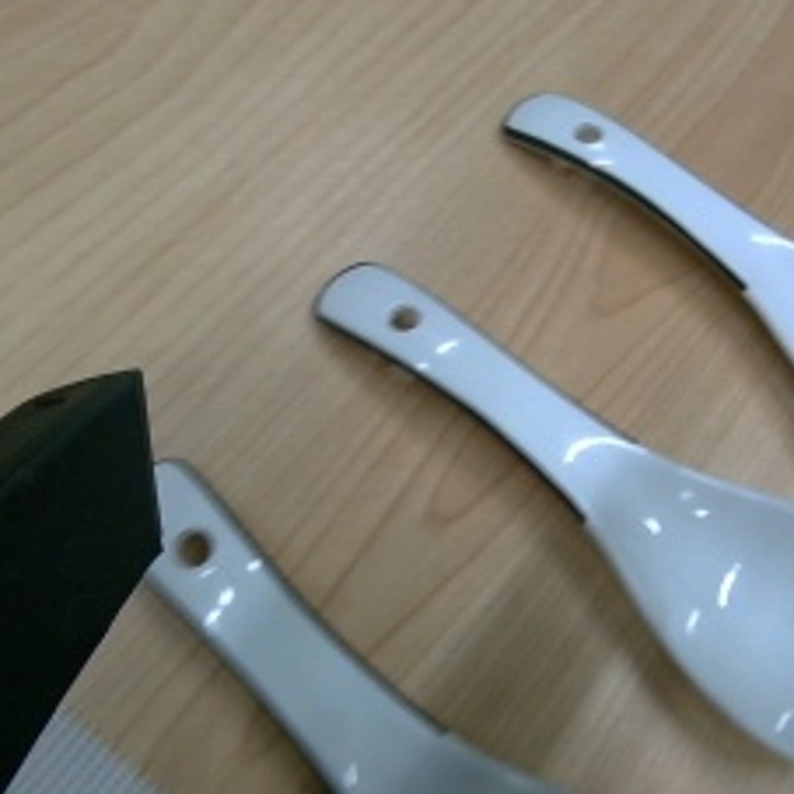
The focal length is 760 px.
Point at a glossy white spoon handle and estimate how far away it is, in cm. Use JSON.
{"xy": [372, 306], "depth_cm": 15.0}
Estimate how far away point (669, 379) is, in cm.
16.2
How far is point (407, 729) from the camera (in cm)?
11.8
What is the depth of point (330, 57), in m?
0.18
